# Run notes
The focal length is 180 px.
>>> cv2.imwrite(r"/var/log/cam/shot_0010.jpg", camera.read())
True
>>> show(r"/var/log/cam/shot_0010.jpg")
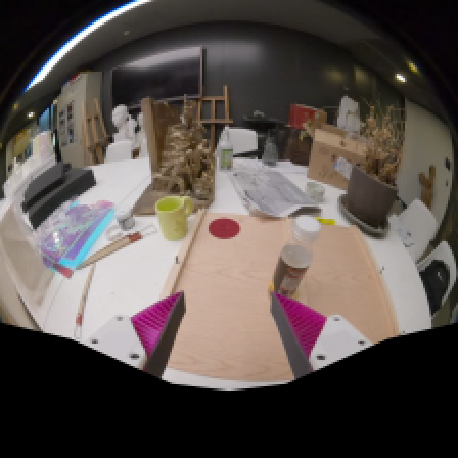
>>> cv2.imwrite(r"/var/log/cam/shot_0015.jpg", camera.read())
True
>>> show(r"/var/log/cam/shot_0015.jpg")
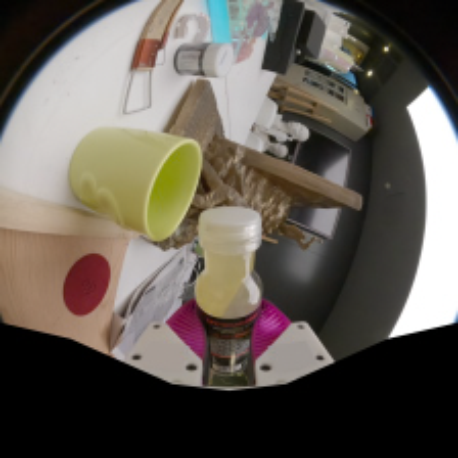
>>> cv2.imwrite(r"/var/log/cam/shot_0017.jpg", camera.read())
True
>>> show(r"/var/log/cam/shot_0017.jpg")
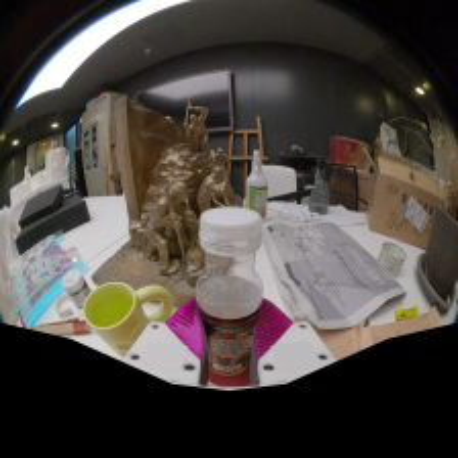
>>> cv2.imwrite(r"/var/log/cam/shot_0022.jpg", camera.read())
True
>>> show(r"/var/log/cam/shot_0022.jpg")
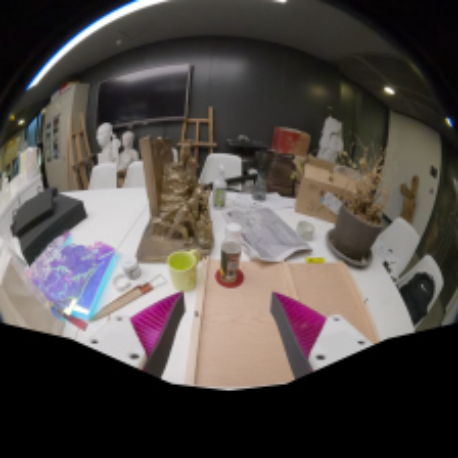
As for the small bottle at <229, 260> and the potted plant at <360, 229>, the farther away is the potted plant.
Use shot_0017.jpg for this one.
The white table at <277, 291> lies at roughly 299mm from the camera.
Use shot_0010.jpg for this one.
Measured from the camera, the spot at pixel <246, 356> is 262mm away.
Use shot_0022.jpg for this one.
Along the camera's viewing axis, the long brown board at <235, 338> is 373mm out.
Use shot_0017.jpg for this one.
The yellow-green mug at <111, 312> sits 182mm from the camera.
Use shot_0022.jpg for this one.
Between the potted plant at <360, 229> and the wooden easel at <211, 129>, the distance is 2113mm.
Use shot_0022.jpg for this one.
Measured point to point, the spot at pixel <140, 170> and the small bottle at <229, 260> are 1389mm apart.
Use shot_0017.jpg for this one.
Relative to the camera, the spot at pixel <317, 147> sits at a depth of 1776mm.
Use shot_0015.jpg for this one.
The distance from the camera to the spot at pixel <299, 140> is 1982mm.
